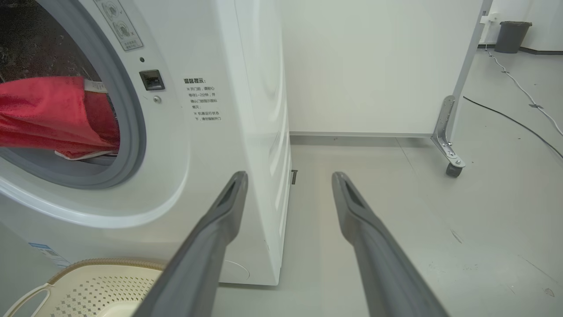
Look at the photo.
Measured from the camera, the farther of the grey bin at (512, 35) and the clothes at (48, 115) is the grey bin.
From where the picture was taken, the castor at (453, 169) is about 70 cm away.
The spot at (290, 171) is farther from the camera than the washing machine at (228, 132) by 58 cm.
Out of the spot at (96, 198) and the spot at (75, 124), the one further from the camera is the spot at (96, 198).
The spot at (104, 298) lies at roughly 45 cm from the camera.
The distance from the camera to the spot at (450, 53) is 63 cm.
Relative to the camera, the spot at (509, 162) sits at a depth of 75 cm.
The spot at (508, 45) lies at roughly 198 cm from the camera.
